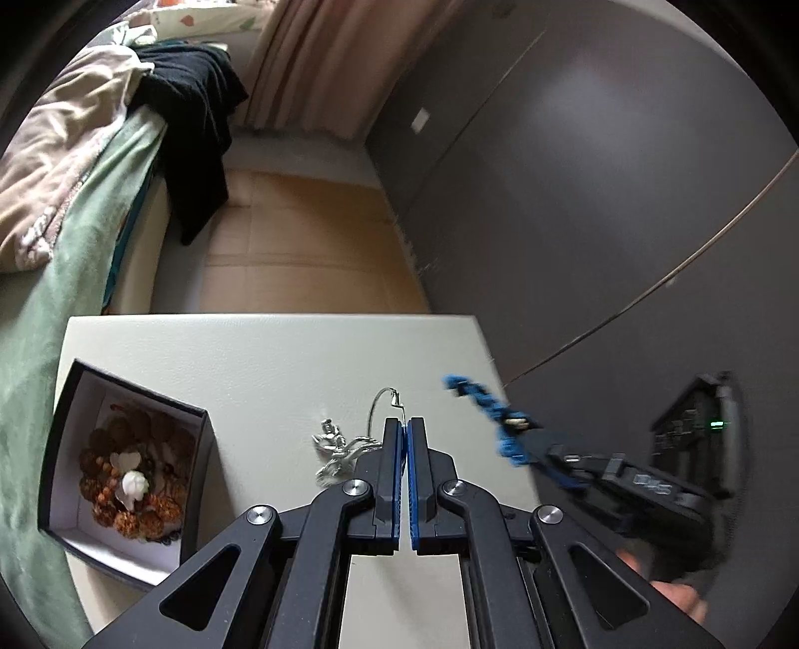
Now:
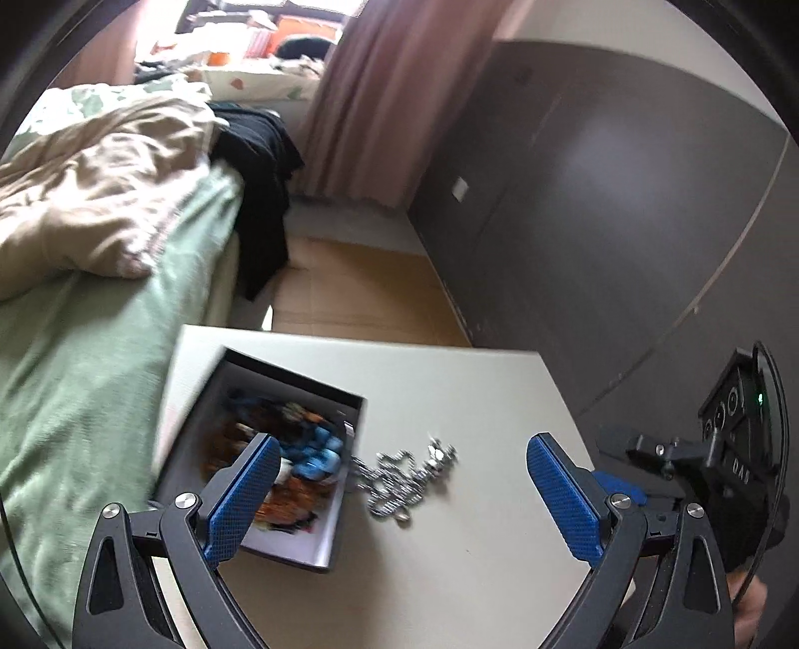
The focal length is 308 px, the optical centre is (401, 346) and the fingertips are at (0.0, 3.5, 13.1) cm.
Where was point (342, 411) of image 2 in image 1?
[194, 423]
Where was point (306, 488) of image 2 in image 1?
[168, 505]
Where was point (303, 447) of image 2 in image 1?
[161, 460]
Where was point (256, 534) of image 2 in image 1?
[136, 545]
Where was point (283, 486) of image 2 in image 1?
[143, 502]
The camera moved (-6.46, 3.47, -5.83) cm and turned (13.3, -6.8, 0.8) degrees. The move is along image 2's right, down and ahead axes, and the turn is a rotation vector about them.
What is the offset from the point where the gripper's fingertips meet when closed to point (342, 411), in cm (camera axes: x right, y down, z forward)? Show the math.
Same point in image 1: (194, 423)
Lens distortion: too large to triangulate
Depth by eye ≈ 19.6 cm
Right of the camera ≈ -3.9 cm
Down from the camera ≈ 4.3 cm
Offset = (right, down, depth) - fingertips = (-3.9, 4.3, 19.6) - (0.0, 3.5, 13.1) = (-3.9, 0.8, 6.5) cm
Would closing now pinch that exact spot? no
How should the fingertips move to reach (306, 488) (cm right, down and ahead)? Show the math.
Same point in image 1: (168, 505)
Lens distortion: too large to triangulate
Depth by eye ≈ 17.0 cm
Right of the camera ≈ -5.9 cm
Down from the camera ≈ 8.8 cm
Offset = (right, down, depth) - fingertips = (-5.9, 8.8, 17.0) - (0.0, 3.5, 13.1) = (-5.9, 5.3, 3.9) cm
Would closing now pinch that exact spot? no
